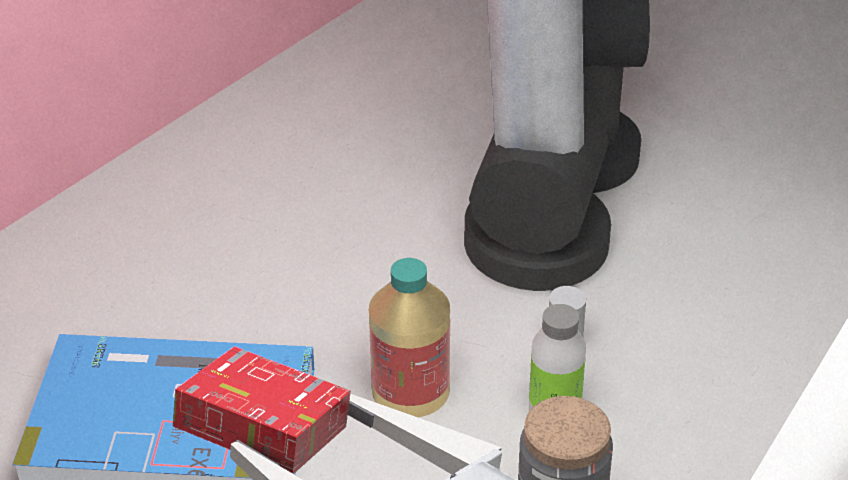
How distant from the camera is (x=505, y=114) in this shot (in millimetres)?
1425

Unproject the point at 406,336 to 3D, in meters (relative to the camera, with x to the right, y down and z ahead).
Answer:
(-0.014, 0.079, 1.322)

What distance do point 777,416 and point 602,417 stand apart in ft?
0.752

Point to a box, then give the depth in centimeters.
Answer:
[261,408], 97.8 centimeters

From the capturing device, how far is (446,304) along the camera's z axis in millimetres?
1344

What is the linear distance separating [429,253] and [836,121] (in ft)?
1.580

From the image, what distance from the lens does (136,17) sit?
1.606 meters

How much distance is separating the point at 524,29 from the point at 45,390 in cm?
51.0

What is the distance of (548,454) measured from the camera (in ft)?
3.942

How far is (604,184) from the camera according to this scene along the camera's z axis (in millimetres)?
1610

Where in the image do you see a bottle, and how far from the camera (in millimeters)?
(410, 341), 1325 millimeters

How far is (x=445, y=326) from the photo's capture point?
1339 millimetres

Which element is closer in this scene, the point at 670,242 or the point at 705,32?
the point at 670,242

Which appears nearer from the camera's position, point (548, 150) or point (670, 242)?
point (548, 150)

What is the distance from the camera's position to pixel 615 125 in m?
1.610

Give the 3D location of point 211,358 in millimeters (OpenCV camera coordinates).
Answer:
(-185, 103, 1400)

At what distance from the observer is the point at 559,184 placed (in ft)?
4.686

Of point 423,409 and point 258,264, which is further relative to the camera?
point 258,264

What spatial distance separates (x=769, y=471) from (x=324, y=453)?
58.6 cm
